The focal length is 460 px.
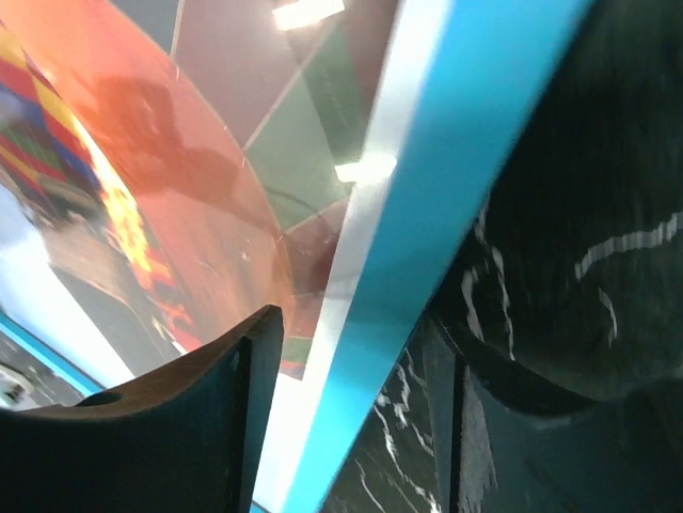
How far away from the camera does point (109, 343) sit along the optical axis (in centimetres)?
31.6

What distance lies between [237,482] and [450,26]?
10.4 cm

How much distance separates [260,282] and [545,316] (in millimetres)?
103

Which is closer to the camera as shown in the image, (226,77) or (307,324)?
(226,77)

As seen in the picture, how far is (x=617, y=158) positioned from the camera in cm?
9.3

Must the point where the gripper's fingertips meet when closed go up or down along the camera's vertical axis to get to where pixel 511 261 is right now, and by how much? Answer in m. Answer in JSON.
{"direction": "up", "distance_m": 0.018}

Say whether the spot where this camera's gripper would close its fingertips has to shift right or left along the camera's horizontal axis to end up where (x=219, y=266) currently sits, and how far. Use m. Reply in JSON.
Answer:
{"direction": "left", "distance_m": 0.052}

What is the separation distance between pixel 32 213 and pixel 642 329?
29.3 centimetres

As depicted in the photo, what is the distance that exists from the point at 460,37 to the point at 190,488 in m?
0.095

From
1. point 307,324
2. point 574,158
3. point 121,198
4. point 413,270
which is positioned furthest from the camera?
point 121,198

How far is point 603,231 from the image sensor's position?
0.337ft

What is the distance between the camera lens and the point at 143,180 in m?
0.187

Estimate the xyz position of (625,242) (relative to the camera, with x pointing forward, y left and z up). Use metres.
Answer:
(0.101, -0.065, 0.003)

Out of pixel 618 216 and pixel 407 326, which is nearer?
pixel 618 216

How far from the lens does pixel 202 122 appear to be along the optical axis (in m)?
0.149

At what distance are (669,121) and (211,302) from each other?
0.591 feet

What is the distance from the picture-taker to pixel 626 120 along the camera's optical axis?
0.289 feet

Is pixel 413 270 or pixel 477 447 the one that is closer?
pixel 477 447

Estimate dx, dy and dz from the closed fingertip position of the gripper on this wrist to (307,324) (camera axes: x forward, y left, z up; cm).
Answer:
(2.6, 1.5, -0.6)

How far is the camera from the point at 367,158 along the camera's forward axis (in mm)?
121

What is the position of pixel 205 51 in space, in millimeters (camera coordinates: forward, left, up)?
(133, 38, 57)

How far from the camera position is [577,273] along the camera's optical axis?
11.2 cm

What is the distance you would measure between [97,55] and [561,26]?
5.73 inches

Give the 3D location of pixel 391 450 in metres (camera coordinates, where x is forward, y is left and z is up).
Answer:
(0.217, -0.024, -0.092)

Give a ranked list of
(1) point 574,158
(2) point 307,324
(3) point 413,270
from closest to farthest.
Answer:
(1) point 574,158 < (3) point 413,270 < (2) point 307,324

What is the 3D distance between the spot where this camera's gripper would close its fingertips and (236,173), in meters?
0.059

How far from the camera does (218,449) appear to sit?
0.086m
